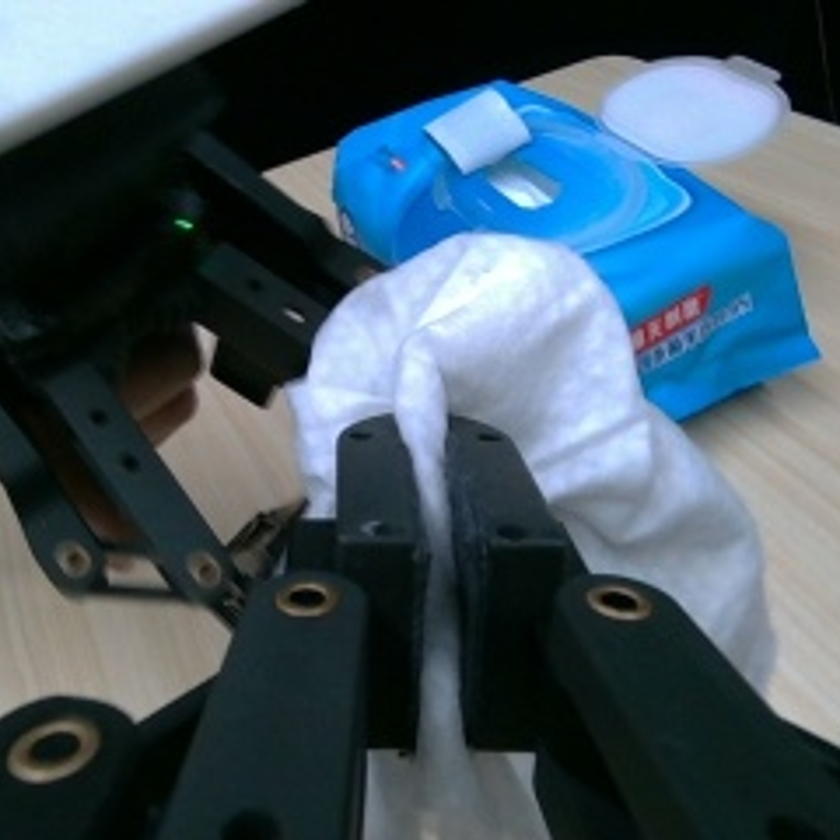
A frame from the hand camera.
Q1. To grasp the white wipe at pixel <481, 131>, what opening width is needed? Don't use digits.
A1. Four centimetres.

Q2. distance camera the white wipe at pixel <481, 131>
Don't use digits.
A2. Thirty-six centimetres.

